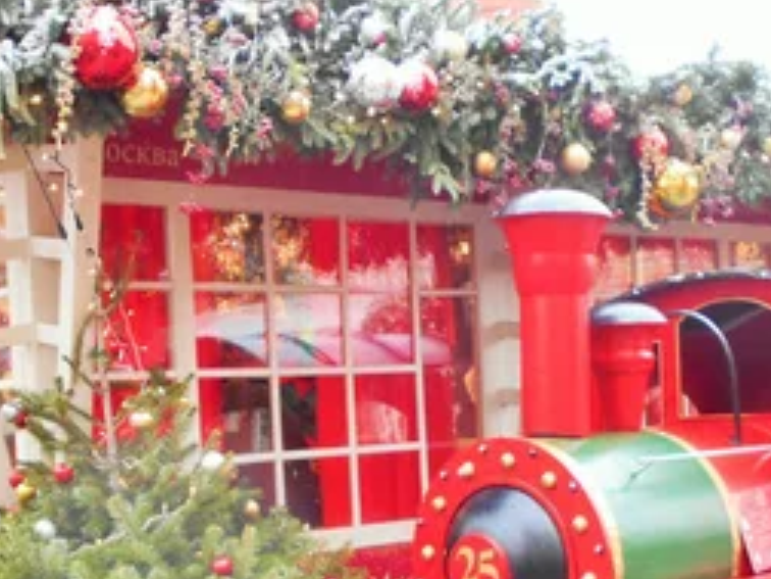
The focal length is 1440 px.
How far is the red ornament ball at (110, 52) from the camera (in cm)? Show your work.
Edge pixels: (105, 5), (105, 90)
True span ≈ 26.8 cm
Span in the image = 90 - 5 = 85 px
Distance = focal length × true span / span in the image = 1440 × 26.8 / 85 = 454.0 cm
